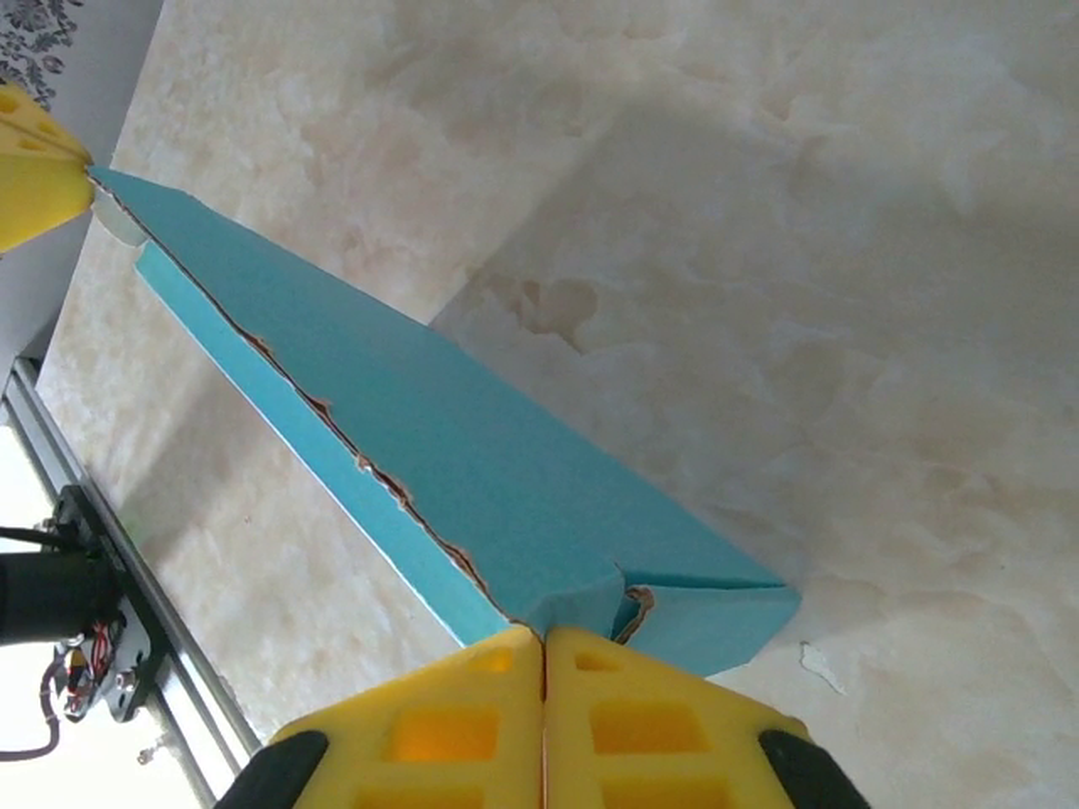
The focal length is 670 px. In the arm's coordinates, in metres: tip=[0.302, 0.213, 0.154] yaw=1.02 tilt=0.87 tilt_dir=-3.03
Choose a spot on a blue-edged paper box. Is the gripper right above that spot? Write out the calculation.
Blue-edged paper box: pixel (508, 521)
Spot straight below the gripper: (682, 628)
Gap right in the image ~ -0.016 m
Gap up in the image ~ 0.020 m
Image right, in the arm's axes = (cos(yaw), sin(yaw)) = (cos(1.02), sin(1.02)) = (0.523, 0.852)
Image up, in the arm's axes = (-sin(yaw), cos(yaw)) = (-0.852, 0.523)
Move = gap right * image right + gap up * image up = -0.016 * (0.523, 0.852) + 0.020 * (-0.852, 0.523) = (-0.025, -0.003) m
Target = tip + move = (0.302, 0.213) + (-0.025, -0.003) = (0.277, 0.210) m
Distance to move = sqrt((-0.025)**2 + (-0.003)**2) = 0.025 m
Lined up (within 0.02 m)? 0.025 >= 0.02, so no
